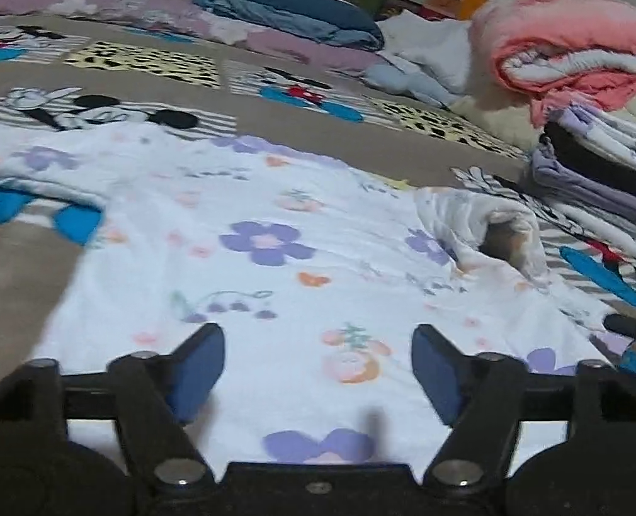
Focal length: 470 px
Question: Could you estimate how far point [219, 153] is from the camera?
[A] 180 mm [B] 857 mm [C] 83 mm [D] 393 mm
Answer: D

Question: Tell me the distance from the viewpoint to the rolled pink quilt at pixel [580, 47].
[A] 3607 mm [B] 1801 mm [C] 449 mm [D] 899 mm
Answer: D

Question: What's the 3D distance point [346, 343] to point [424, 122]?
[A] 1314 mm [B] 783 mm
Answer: B

